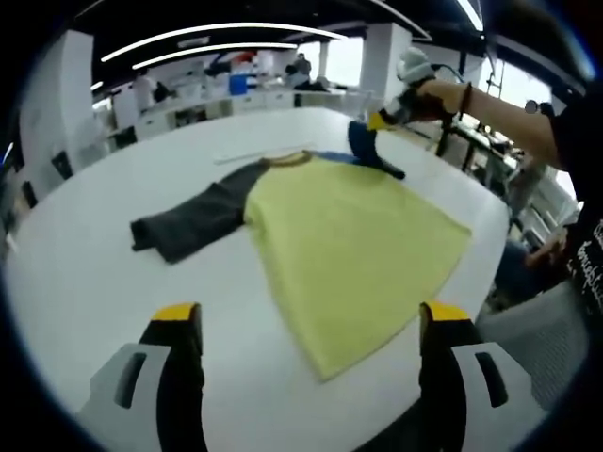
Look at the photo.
Q: Find the distance between pixel (339, 188) and the camera. Tell me briefly.
A: 14.5 inches, roughly.
Q: Who is nearer to the camera, pixel (252, 65) or pixel (473, 264)? Tell me briefly.
A: It's pixel (473, 264).
Q: How much farther away does pixel (251, 185) sit than pixel (172, 292)? Tell me briefly.
A: Pixel (251, 185) sits 6.6 inches further back.
